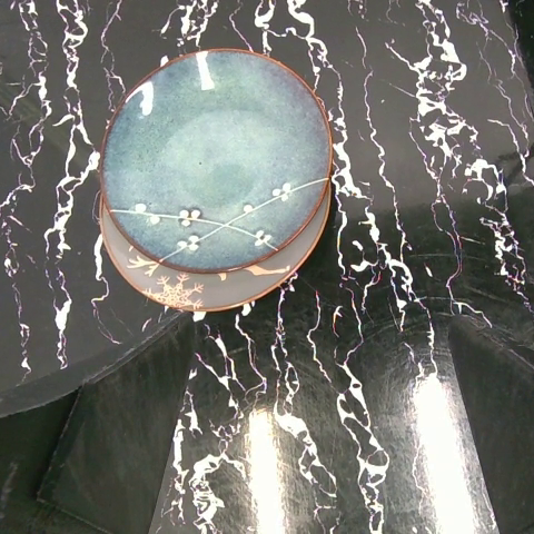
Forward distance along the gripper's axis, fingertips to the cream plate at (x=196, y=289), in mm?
149 millimetres
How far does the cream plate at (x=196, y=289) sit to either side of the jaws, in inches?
4.6 inches left
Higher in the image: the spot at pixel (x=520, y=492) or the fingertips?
the fingertips
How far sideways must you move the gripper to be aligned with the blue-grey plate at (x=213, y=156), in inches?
4.3 inches left
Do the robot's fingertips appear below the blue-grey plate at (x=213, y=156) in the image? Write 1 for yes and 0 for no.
1
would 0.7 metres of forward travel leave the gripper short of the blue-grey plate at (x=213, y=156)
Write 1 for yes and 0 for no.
0
